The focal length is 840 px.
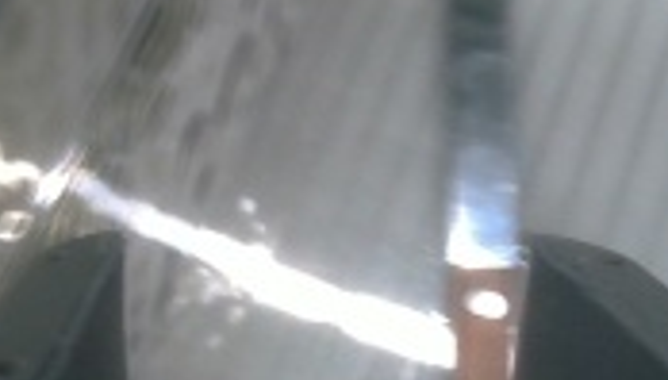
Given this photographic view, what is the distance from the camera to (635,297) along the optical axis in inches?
3.40

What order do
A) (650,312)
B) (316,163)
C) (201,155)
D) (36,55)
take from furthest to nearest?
(316,163) > (201,155) > (36,55) > (650,312)

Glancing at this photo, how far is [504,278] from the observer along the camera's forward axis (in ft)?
0.65

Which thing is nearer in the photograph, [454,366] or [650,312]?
[650,312]

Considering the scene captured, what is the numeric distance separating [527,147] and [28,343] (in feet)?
0.52

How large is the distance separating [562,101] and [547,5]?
0.03 metres

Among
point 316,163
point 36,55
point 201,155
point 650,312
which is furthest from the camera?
point 316,163

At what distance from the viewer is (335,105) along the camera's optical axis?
0.713 ft

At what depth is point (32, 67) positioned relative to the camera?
6.26 inches

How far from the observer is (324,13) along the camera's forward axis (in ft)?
0.74

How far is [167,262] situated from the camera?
0.20 metres

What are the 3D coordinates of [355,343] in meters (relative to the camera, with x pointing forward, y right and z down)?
(0.195, 0.005, 0.036)

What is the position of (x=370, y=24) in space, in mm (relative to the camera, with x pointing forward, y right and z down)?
(225, 9, -43)

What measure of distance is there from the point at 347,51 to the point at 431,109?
0.03 meters

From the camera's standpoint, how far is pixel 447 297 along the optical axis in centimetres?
19.8

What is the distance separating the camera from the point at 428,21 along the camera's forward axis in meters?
0.22

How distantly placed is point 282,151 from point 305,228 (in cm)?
2.1

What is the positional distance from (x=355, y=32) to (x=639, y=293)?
0.15 meters

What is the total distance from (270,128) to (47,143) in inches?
2.41

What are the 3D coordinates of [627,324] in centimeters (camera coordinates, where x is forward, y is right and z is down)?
(8.1, 2.7, 1.3)

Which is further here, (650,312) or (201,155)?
(201,155)

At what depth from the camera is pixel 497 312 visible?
196mm
